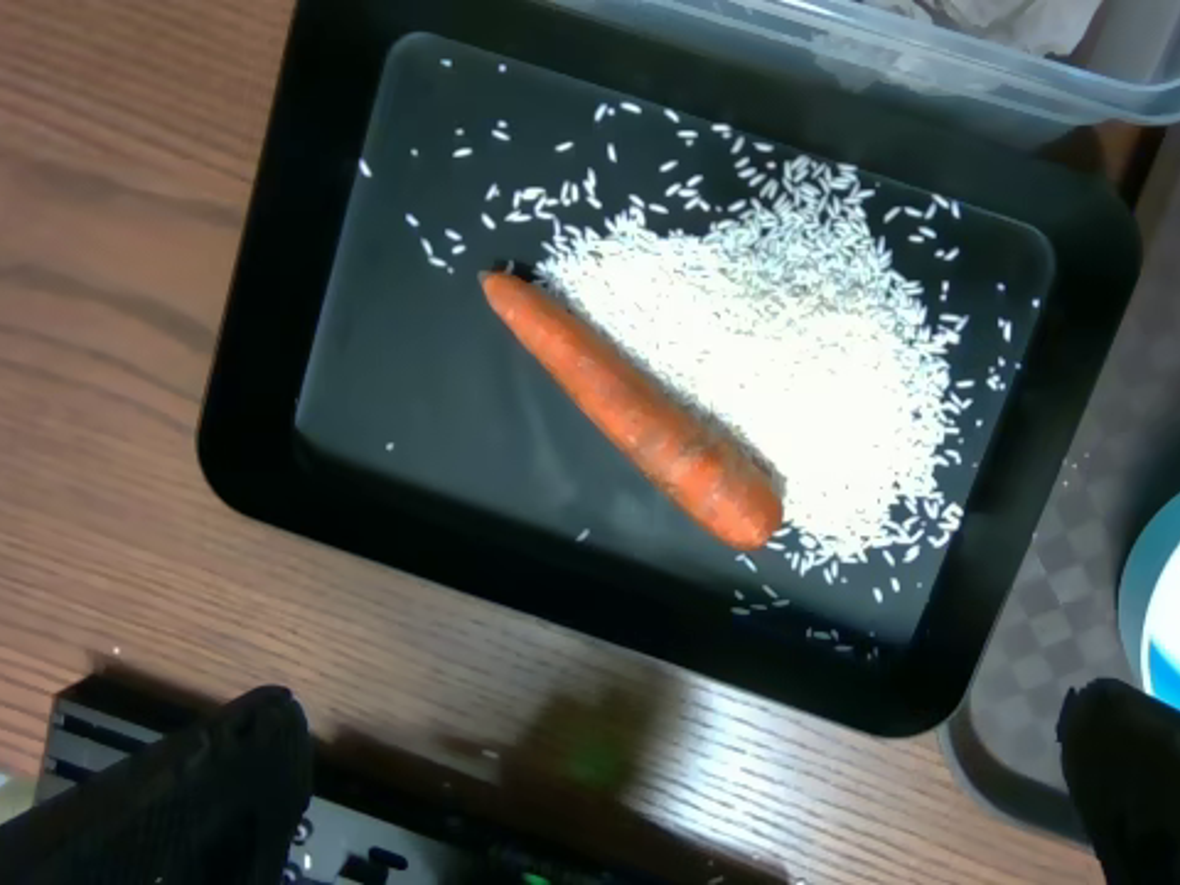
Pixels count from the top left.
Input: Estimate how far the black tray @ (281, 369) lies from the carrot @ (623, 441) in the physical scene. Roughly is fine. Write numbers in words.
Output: one hundred thirty-one millimetres
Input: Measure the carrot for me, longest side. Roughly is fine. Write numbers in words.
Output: one hundred thirty-four millimetres
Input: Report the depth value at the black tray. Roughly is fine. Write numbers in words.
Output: two hundred ninety-two millimetres
